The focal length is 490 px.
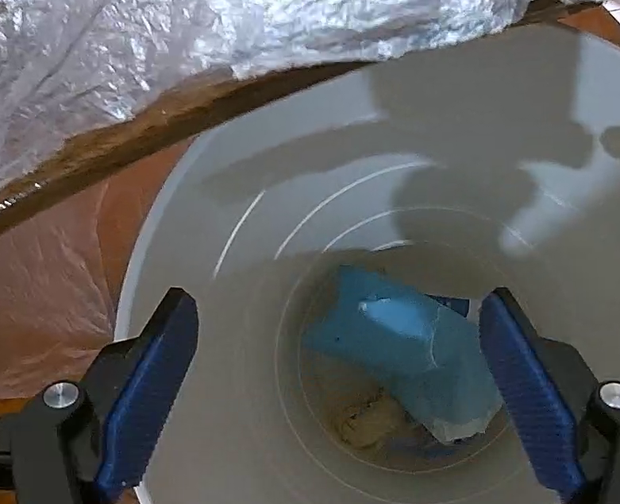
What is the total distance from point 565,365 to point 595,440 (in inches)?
0.74

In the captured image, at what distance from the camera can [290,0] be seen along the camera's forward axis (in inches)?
3.42

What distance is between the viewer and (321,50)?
0.276 feet

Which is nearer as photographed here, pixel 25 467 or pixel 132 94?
pixel 25 467

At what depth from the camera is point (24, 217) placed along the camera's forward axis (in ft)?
0.277

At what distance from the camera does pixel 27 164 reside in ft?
0.267

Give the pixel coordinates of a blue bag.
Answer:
[404, 344]

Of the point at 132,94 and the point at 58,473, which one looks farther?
the point at 132,94

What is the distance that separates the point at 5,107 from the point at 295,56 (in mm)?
62

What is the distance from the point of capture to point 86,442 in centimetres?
7.0

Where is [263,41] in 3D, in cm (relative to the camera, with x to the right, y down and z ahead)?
(-0.9, -3.9, 8.5)

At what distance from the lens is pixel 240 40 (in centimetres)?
8.5

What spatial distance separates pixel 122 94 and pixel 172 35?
0.61 inches

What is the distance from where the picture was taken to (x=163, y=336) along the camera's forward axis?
0.098 m

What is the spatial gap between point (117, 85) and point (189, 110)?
0.017 m

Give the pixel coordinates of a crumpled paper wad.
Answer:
[367,420]

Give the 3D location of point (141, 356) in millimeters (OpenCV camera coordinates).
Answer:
(-33, 21, 90)

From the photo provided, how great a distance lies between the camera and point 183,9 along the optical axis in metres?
0.088
